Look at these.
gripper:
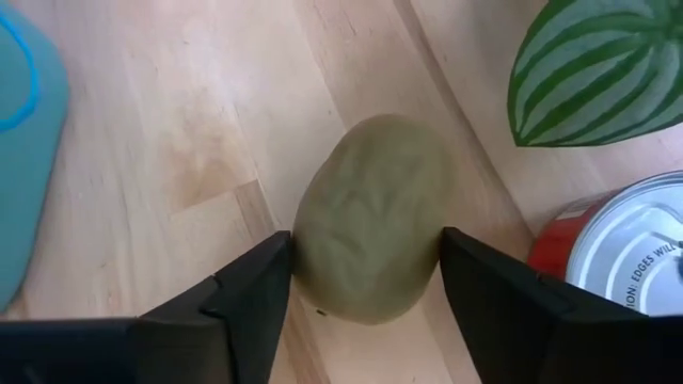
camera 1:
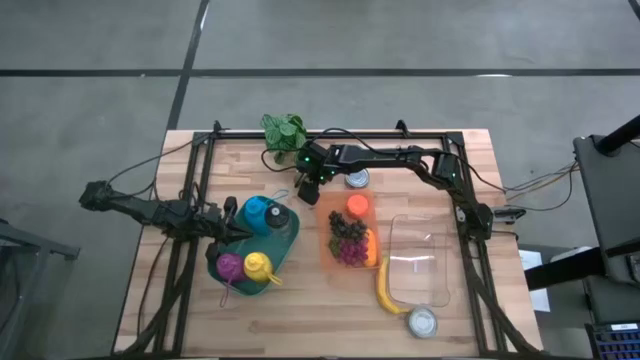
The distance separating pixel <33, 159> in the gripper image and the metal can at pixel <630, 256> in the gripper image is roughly 22 cm.
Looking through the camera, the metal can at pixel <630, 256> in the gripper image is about 10 cm away.
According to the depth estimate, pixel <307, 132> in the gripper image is 15 cm from the camera.
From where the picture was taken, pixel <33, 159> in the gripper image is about 15 cm away.
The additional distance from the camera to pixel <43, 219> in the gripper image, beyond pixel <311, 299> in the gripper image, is 5 cm.
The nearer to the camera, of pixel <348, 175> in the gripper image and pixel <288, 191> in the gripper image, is pixel <348, 175> in the gripper image.
